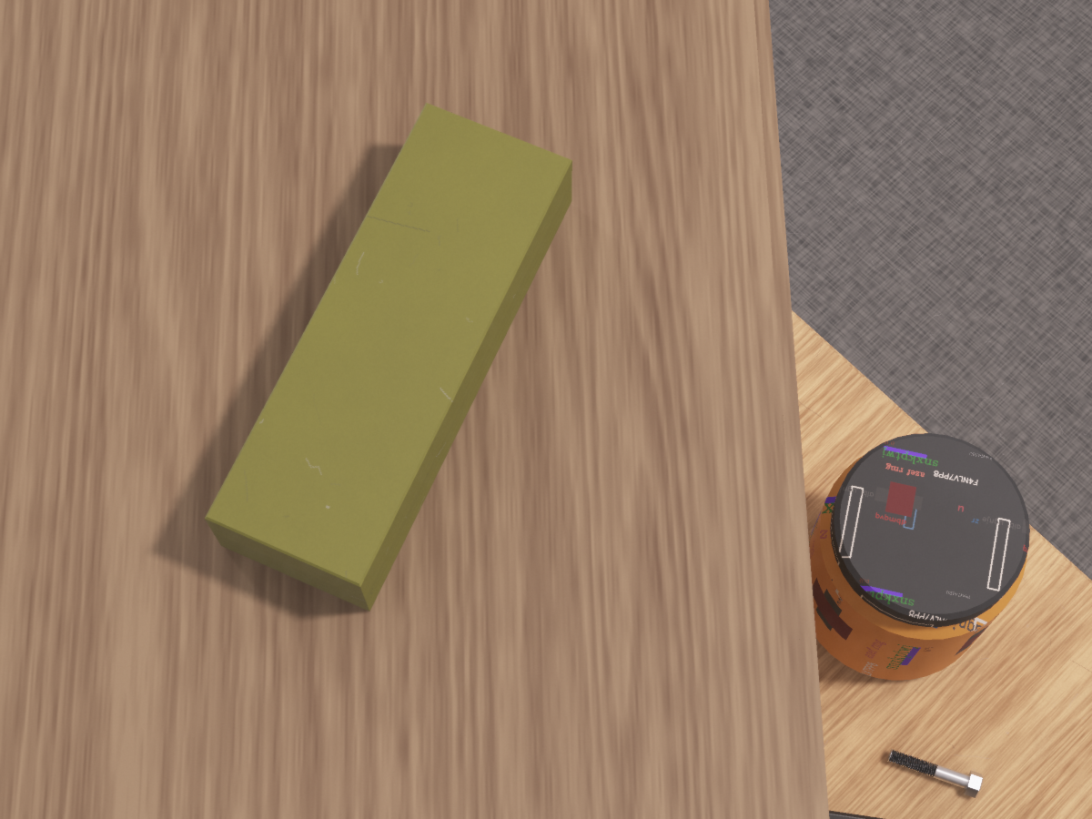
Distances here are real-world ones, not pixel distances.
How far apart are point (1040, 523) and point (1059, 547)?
0.081 feet

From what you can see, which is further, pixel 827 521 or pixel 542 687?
pixel 827 521

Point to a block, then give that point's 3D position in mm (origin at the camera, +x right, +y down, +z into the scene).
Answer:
(393, 357), at (-36, -12, 446)

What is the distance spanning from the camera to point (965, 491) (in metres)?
0.74

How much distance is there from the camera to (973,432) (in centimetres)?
158.1

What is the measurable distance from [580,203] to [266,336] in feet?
0.29

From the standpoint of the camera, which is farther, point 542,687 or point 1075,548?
point 1075,548

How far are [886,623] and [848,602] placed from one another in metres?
0.02

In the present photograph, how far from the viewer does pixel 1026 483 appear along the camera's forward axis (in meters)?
1.56

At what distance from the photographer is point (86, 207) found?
19.17 inches

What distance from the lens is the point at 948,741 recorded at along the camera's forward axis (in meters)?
0.81

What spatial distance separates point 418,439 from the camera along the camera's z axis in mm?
439

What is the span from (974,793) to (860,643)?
0.09m

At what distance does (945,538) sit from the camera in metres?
0.73

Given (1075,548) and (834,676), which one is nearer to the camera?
(834,676)

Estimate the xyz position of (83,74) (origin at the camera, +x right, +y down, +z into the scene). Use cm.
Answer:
(-12.3, -8.9, 50.1)

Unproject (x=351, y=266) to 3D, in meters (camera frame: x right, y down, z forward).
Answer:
(-0.047, -0.035, 0.455)

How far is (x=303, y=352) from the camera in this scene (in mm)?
447
